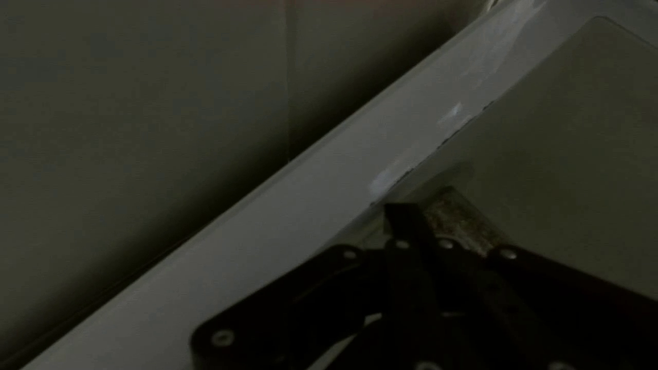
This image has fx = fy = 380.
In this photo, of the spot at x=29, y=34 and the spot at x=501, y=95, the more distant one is the spot at x=501, y=95.
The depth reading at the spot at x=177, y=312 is 139 mm.
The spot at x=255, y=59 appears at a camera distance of 137 mm.
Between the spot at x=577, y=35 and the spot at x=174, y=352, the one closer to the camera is the spot at x=174, y=352.
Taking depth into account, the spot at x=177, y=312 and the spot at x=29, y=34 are 98 mm apart.
